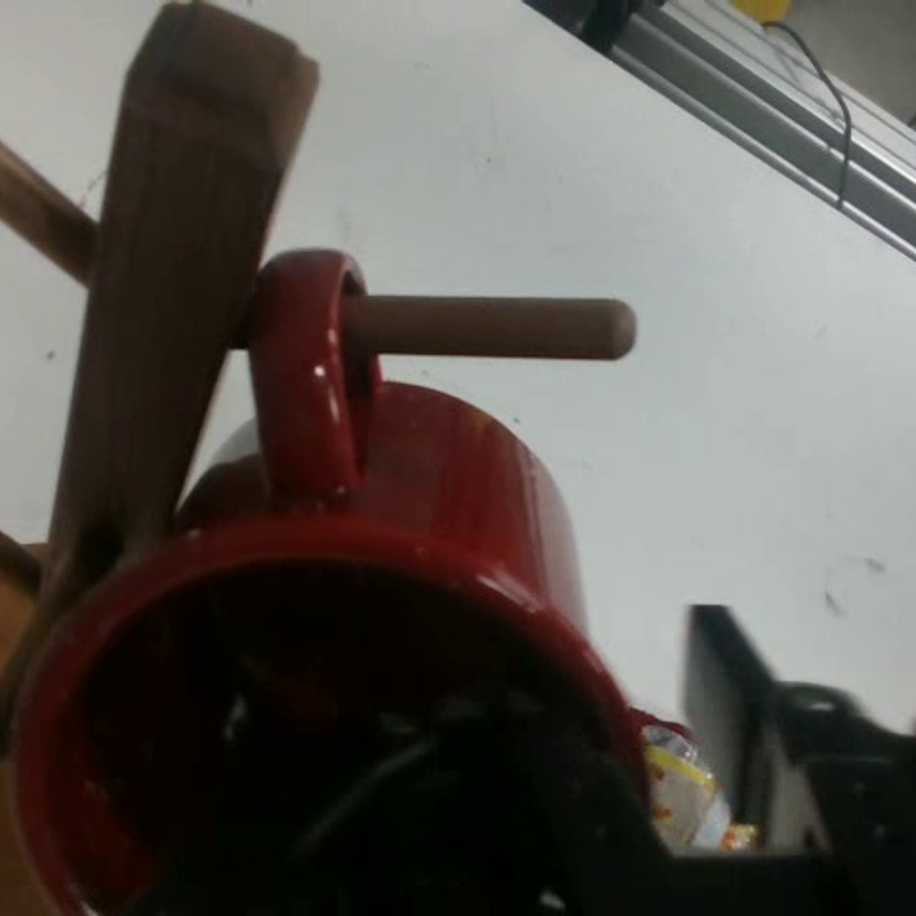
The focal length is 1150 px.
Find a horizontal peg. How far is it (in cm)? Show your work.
Position in the image: (487, 325)
Edge pixels: (348, 328), (636, 328)
Apparent span = 636 − 348 = 288 px
Actual span ≈ 4.3 cm
Distance from the camera = focal length × actual span ÷ apparent span = 1150 × 4.3 ÷ 288 = 17.2 cm
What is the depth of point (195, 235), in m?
0.151
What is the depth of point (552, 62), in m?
0.684
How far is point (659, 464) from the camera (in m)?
0.563
